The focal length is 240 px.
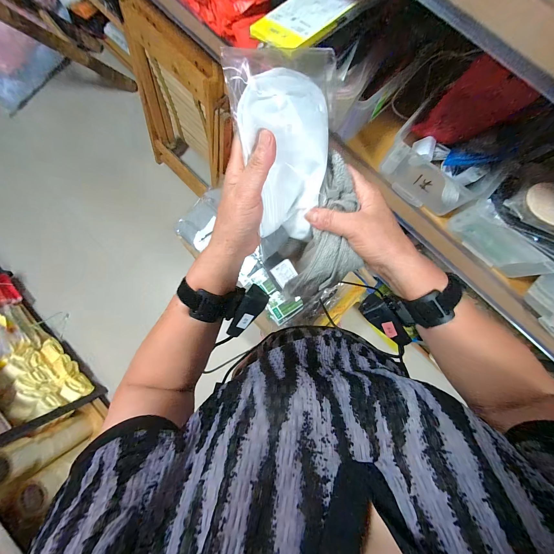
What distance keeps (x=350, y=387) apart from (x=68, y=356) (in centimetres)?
160.3

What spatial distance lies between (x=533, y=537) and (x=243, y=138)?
12.58 inches

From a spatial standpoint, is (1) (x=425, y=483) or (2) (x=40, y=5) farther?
(2) (x=40, y=5)

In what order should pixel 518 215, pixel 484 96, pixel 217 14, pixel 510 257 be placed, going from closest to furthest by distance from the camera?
pixel 518 215, pixel 484 96, pixel 510 257, pixel 217 14

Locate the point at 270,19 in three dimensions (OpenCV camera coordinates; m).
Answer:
(-0.009, -0.367, 0.341)

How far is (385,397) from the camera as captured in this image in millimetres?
199

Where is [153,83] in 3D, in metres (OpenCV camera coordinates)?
(-0.555, -0.867, 1.071)

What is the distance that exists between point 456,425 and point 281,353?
0.170 meters

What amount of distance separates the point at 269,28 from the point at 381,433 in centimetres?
49.8

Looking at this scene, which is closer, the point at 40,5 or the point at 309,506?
the point at 309,506

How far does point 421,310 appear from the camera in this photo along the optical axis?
260 mm

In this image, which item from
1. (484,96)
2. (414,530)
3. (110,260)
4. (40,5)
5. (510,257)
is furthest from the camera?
(110,260)

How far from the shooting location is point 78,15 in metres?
1.390

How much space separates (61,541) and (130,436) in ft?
0.212

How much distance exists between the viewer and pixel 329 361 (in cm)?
29.8

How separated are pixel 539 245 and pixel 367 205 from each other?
376mm

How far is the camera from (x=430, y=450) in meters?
0.163

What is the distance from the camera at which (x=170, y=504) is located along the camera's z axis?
15.5 cm

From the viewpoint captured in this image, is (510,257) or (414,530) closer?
(414,530)

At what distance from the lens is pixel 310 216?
264mm

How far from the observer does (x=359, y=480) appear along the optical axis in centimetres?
15.9

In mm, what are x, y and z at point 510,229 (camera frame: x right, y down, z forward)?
(404, -81, 413)

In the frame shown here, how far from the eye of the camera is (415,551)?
0.128m
